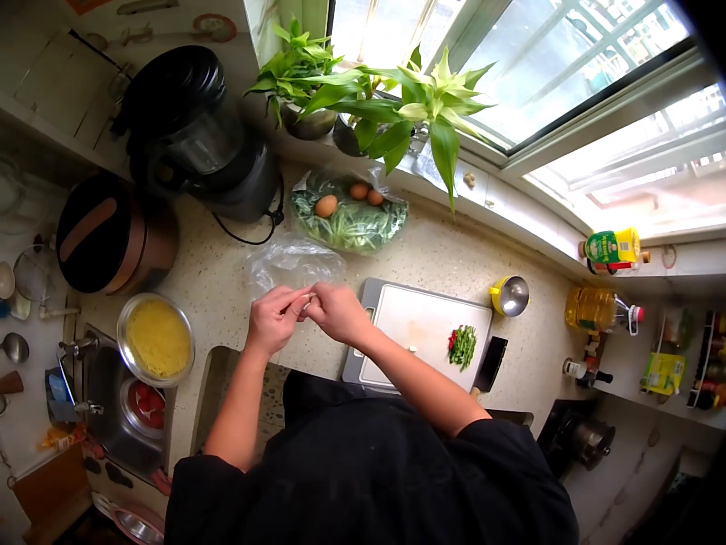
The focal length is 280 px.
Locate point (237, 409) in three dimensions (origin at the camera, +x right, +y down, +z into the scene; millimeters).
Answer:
(-194, 223, 378)

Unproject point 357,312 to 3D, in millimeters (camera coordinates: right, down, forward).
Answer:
(-8, 63, 442)

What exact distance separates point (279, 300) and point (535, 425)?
1116mm

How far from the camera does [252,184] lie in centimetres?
51.6

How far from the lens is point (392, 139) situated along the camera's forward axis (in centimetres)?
33.9

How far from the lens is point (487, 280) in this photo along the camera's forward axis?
81.3cm

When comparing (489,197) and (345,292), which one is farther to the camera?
(489,197)

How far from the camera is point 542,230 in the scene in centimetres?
70.1

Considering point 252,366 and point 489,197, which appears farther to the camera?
point 489,197

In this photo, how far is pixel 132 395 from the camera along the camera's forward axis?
0.726 metres

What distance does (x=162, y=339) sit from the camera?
0.584m

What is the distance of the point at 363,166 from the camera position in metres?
0.638

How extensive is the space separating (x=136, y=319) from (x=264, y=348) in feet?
1.597

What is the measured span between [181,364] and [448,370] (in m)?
0.748

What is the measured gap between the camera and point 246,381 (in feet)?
1.301

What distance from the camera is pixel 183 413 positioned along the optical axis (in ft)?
2.073

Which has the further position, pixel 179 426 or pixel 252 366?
pixel 179 426

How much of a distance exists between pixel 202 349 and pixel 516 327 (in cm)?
96.3

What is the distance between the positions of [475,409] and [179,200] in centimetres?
86.8

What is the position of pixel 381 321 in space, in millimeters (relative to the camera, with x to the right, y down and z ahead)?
(49, 129, 732)

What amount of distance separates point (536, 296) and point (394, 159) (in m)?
0.745
